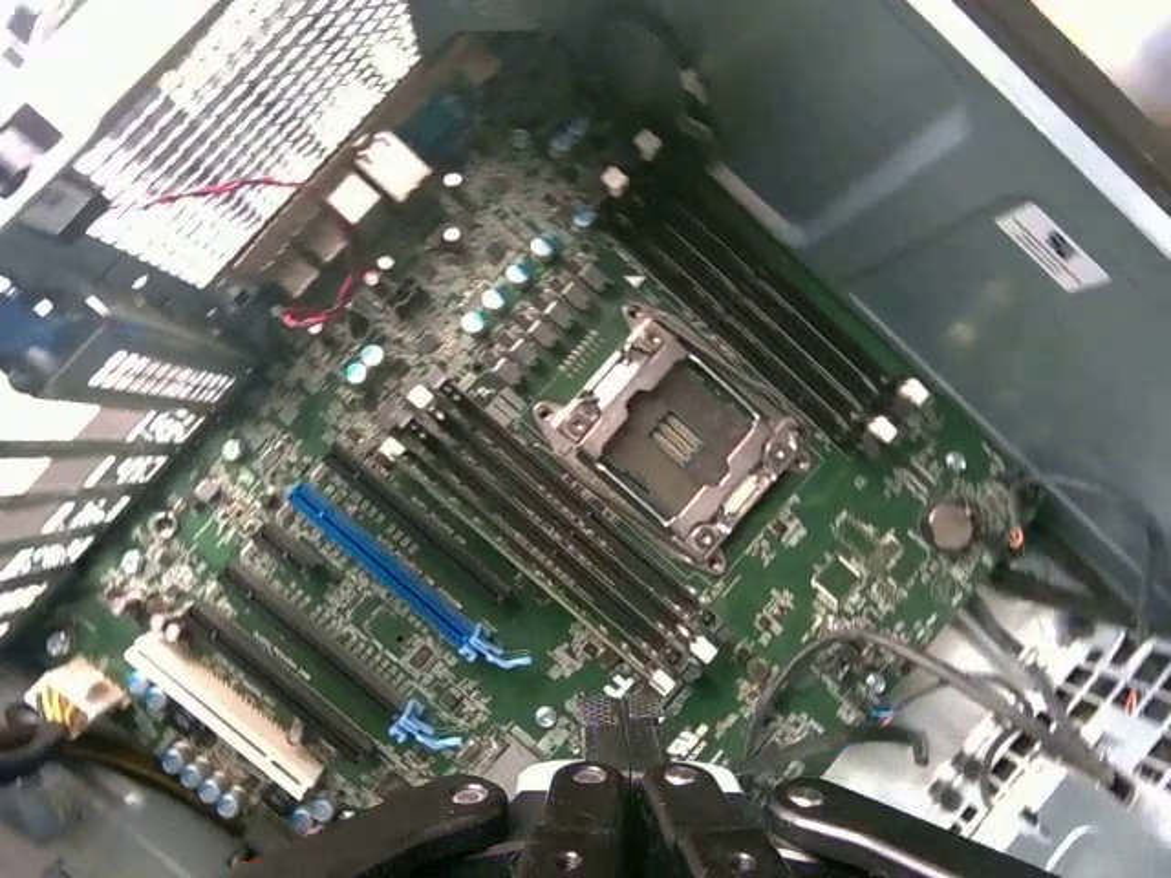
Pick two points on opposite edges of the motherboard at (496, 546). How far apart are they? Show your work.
Actual span ≈ 32.2 cm
Edge pixels: (222, 815), (793, 256)
Span in pixels = √((793 - 222)² + (815 - 256)²) = 799 px
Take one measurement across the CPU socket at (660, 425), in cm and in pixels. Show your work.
Actual span ≈ 8.5 cm
Edge pixels: (595, 375), (757, 501)
Span in pixels = √((757 - 595)² + (501 - 375)²) = 205 px
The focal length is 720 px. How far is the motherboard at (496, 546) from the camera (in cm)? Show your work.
Depth = focal length × actual span / span in pixels = 720 × 32.2 / 799 = 29.0 cm
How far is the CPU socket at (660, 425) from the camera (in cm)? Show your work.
Depth = focal length × actual span / span in pixels = 720 × 8.5 / 205 = 29.9 cm
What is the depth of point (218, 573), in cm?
28.5
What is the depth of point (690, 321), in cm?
30.1
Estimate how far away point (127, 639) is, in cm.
28.2
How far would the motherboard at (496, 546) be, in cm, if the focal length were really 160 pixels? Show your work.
Depth = focal length × actual span / span in pixels = 160 × 32.2 / 799 = 6.4 cm
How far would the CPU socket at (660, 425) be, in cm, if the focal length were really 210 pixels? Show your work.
Depth = focal length × actual span / span in pixels = 210 × 8.5 / 205 = 8.7 cm
